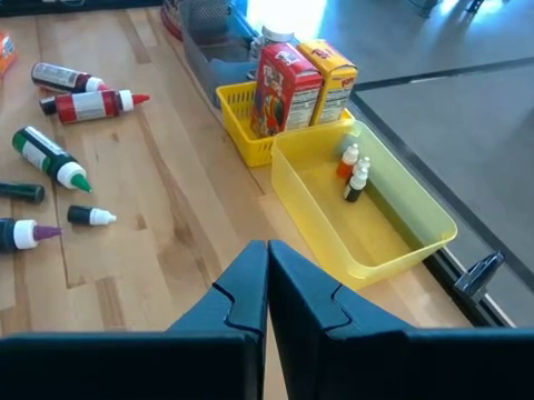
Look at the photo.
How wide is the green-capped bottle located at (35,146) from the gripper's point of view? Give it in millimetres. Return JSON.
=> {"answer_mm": 31}
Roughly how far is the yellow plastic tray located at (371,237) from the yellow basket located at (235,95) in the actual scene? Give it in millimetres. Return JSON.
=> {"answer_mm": 249}
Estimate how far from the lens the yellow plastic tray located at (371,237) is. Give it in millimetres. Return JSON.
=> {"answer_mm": 411}
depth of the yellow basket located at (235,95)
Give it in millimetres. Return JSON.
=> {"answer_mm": 481}
